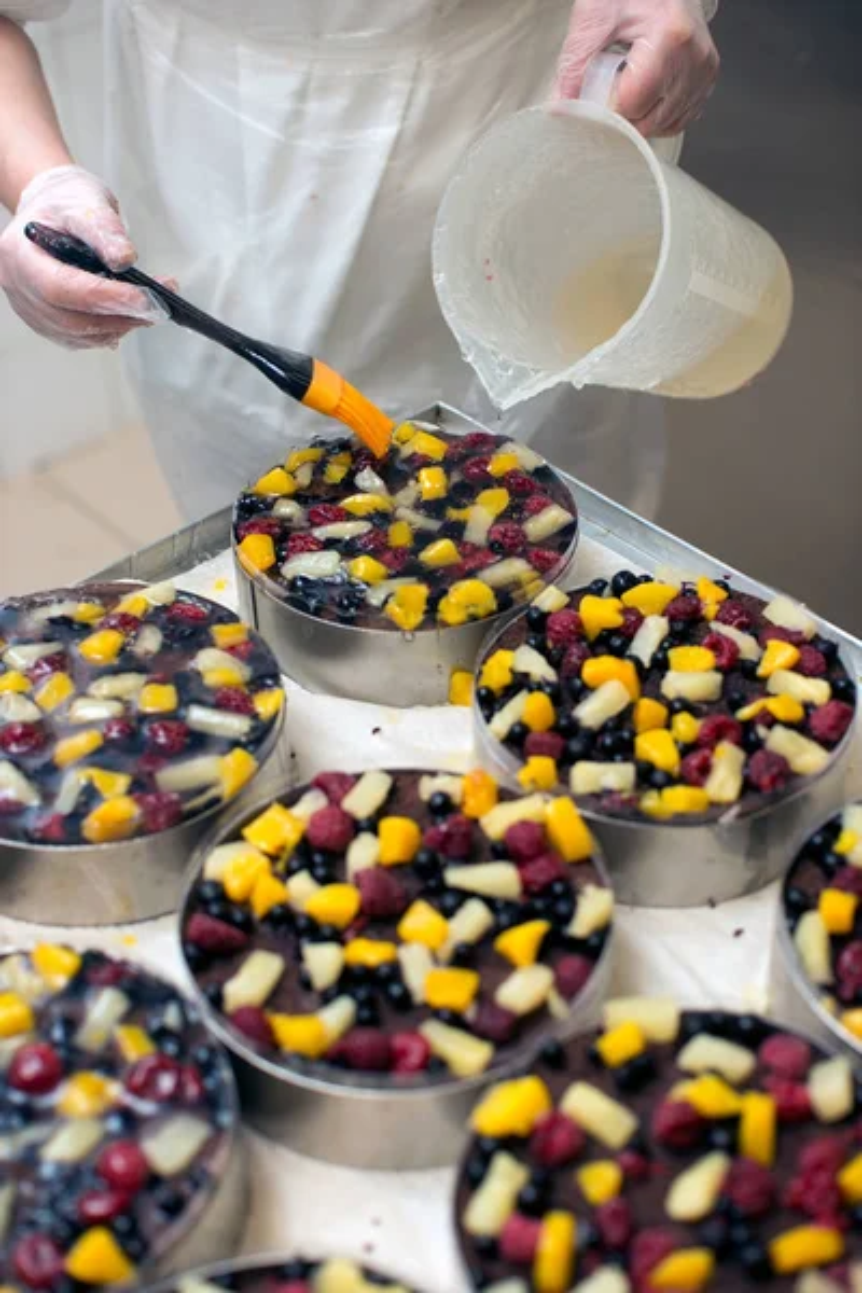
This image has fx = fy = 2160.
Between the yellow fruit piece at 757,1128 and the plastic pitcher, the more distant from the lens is the plastic pitcher.
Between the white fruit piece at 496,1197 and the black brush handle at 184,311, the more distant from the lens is the black brush handle.
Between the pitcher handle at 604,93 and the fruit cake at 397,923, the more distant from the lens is the pitcher handle.
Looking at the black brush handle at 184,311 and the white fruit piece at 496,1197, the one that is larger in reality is the black brush handle.
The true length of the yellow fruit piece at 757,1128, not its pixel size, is 2.9 centimetres.
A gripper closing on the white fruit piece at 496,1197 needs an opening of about 1.5 centimetres.
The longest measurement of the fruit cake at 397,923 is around 18.1 centimetres.
